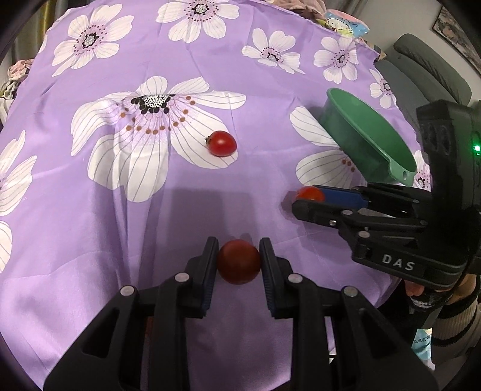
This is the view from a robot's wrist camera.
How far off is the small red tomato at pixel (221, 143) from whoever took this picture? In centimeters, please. Roughly 18.3 centimeters.
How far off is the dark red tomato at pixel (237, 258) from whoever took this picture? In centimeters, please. Roughly 10.2 centimeters.
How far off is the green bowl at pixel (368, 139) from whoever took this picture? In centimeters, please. Roughly 17.8 centimeters.
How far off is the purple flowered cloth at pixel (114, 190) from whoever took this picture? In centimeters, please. Roughly 12.7 centimeters.
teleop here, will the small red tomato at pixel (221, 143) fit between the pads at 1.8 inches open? Yes.
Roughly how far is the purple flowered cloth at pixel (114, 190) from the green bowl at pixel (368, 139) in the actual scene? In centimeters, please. Roughly 27.3 centimeters.
